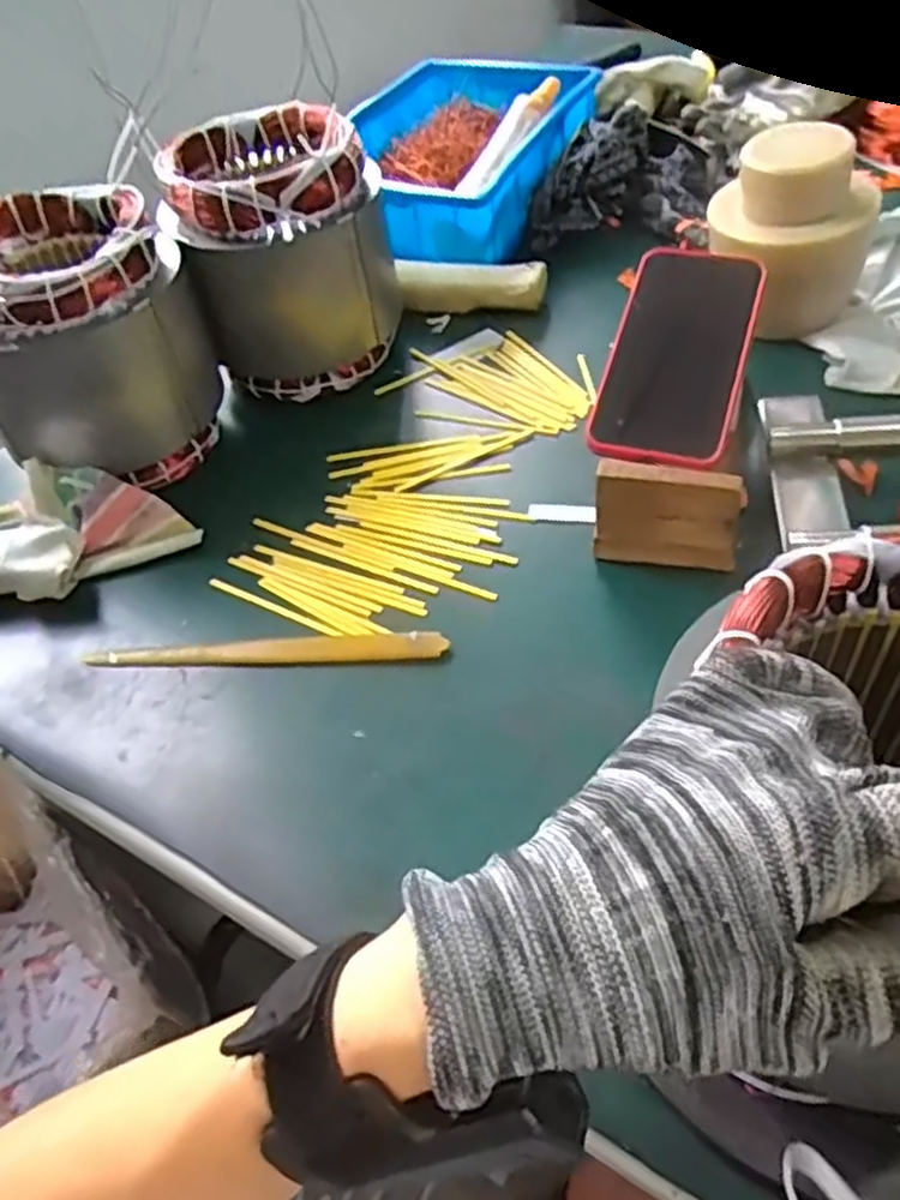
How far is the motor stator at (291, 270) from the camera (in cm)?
64.7
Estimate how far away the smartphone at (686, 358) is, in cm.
52.9
